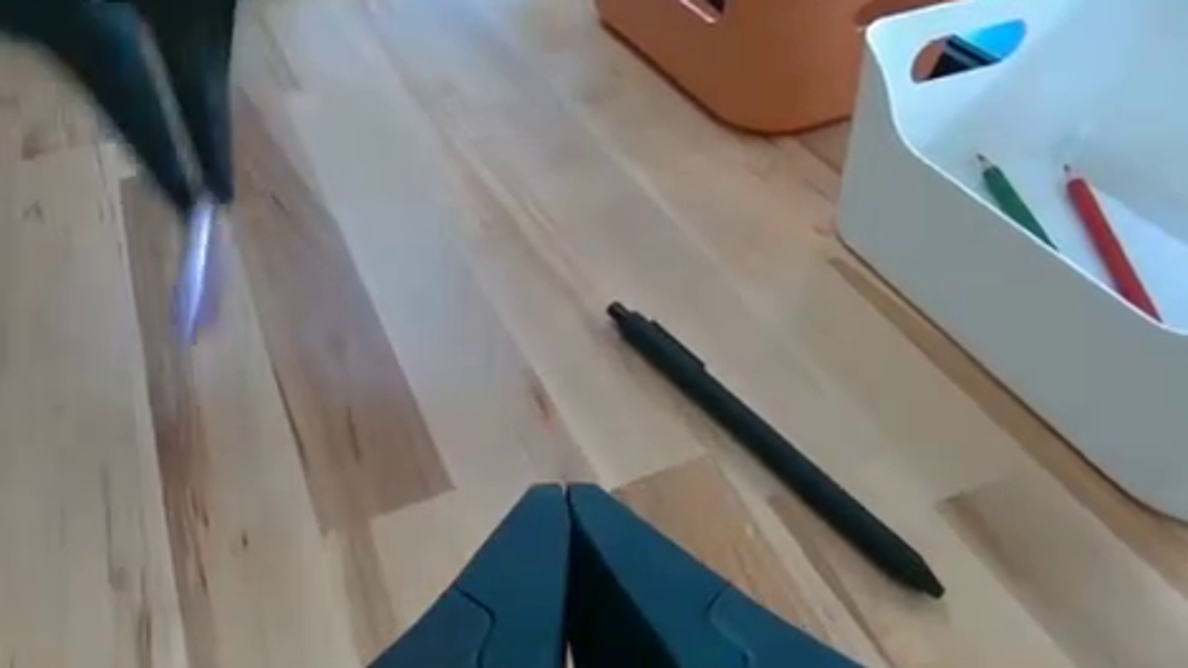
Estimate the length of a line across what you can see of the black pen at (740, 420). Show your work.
Real size ≈ 14.2 cm
Edges: (611, 306), (939, 597)
Apparent size = √((939 − 611)² + (597 − 306)²) = 438 px
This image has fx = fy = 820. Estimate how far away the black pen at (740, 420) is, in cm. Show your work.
Distance = focal length × real size ÷ apparent size = 820 × 14.2 ÷ 438 = 26.6 cm
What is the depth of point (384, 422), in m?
0.278
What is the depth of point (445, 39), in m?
0.477
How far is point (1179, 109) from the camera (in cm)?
32.1
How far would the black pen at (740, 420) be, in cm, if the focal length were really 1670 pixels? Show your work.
Distance = focal length × real size ÷ apparent size = 1670 × 14.2 ÷ 438 = 54.1 cm
